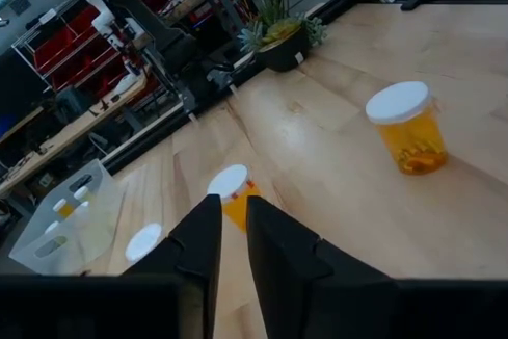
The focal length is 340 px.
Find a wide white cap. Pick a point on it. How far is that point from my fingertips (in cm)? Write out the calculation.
Where the fingertips would meet: at (240, 214), depth ≈ 11.0 cm
Wide white cap: at (142, 241), depth ≈ 32.4 cm
Forward = object depth - fingertip depth = 32.4 - 11.0 = 21.4 cm
Right of the fingertips ≈ -7.4 cm
Down from the fingertips ≈ 6.4 cm
Total distance = √(forward² + right² + down²) = √(21.4² + (-7.4)² + 6.4²) = 23.5 cm
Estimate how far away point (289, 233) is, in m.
0.077
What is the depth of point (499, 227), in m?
0.212
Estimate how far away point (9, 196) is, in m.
3.015
